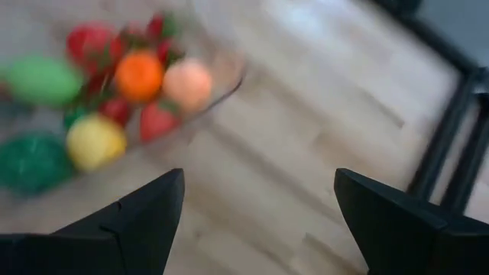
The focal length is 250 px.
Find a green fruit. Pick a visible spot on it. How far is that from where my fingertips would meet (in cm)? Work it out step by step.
Where the fingertips would meet: at (268, 179), depth ≈ 10.9 cm
Green fruit: at (43, 79), depth ≈ 24.9 cm
Ahead = object depth − fingertip depth = 24.9 − 10.9 = 14.0 cm
Right of the fingertips ≈ -21.4 cm
Down from the fingertips ≈ -7.7 cm
Distance = √(ahead² + right² + down²) = √(14.0² + (-21.4)² + (-7.7)²) = 26.7 cm
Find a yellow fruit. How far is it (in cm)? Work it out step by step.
Position in the image: (95, 140)
Edges: (83, 118), (107, 162)
Apparent size = √((107 − 83)² + (162 − 118)²) = 50 px
True size ≈ 5.0 cm
Distance from the camera = focal length × true size ÷ apparent size = 250 × 5.0 ÷ 50 = 25.0 cm
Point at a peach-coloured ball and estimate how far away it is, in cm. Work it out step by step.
Position in the image: (187, 82)
Edges: (169, 67), (208, 100)
Apparent size = √((208 − 169)² + (100 − 67)²) = 51 px
True size ≈ 5.5 cm
Distance from the camera = focal length × true size ÷ apparent size = 250 × 5.5 ÷ 51 = 27.0 cm
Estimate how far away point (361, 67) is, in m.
0.376
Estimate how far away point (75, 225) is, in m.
0.060
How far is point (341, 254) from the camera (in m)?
0.314
